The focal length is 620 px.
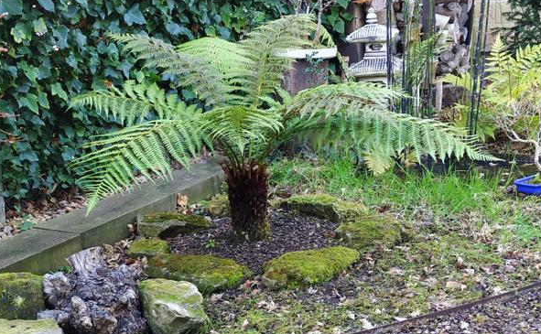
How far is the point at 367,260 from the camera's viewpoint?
9.02 ft

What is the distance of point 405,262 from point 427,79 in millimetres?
2267

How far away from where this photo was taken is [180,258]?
2647 millimetres

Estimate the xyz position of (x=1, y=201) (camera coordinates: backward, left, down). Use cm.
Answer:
(-309, 135, 17)

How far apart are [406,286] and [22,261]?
1.60 metres

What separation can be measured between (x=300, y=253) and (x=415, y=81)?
2.01m

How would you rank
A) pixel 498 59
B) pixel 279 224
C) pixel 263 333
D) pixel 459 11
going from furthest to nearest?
pixel 459 11
pixel 498 59
pixel 279 224
pixel 263 333

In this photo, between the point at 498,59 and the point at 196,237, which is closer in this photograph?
the point at 196,237

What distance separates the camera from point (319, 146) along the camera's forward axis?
2.65 m

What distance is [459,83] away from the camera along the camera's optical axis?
488 centimetres

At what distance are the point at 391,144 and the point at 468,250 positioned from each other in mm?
726

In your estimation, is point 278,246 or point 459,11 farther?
point 459,11

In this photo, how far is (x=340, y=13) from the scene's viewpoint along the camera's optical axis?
5.56 metres

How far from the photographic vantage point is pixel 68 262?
8.64ft

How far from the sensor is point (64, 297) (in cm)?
222

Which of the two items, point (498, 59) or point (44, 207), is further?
point (498, 59)

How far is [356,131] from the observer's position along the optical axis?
2.56m

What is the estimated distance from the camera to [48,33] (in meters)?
3.13

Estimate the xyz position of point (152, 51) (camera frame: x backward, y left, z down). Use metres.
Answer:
(-2.69, 0.52, -0.50)

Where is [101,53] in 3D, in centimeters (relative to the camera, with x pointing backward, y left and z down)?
(-352, 97, -65)

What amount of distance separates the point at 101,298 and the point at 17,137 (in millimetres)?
1231

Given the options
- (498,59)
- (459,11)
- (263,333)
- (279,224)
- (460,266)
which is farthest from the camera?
(459,11)

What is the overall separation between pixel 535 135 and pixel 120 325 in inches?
135
